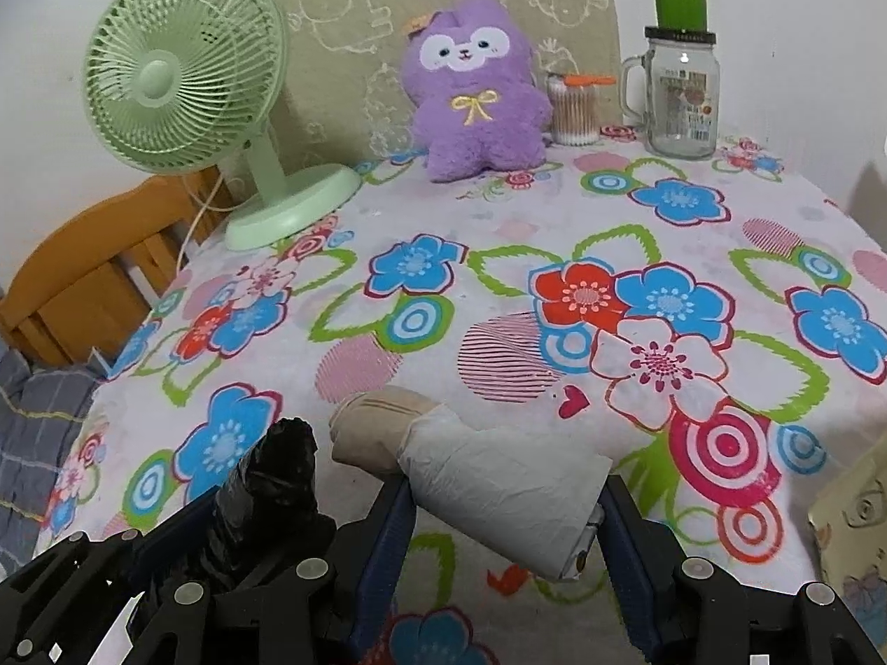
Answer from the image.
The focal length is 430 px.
Would the white roll located at (517, 492) go between two walls 4.2 cm apart?
(A) Yes (B) No
A
What is the maximum extent of the white roll located at (517, 492)?
(A) 2.3 cm (B) 5.6 cm (C) 3.6 cm (D) 1.5 cm
B
I'd like the distance from the camera to the white roll located at (517, 492).
(A) 10.5 cm (B) 22.6 cm
A
